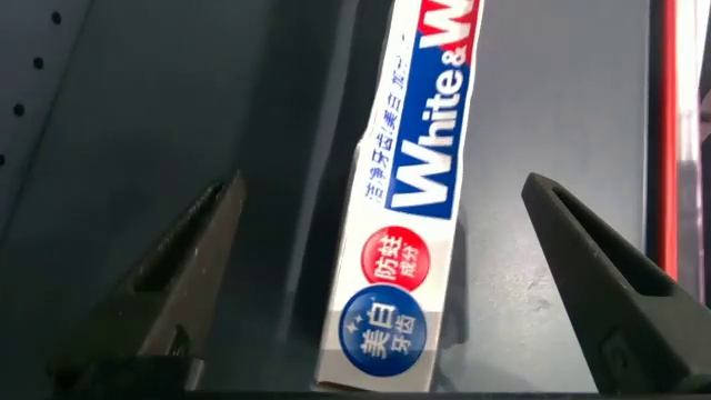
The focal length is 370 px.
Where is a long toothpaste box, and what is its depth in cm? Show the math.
Position in the image: (389, 290)
Edge pixels: (351, 186), (458, 203)
Size in the image = √((458 - 351)² + (203 - 186)²) = 108 px
True size ≈ 3.6 cm
Depth = focal length × true size / size in the image = 370 × 3.6 / 108 = 12.3 cm
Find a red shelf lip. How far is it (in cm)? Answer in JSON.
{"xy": [670, 185], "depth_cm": 16.5}
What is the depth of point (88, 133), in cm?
16.9
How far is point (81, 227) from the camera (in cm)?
16.1
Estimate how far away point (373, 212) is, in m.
0.121
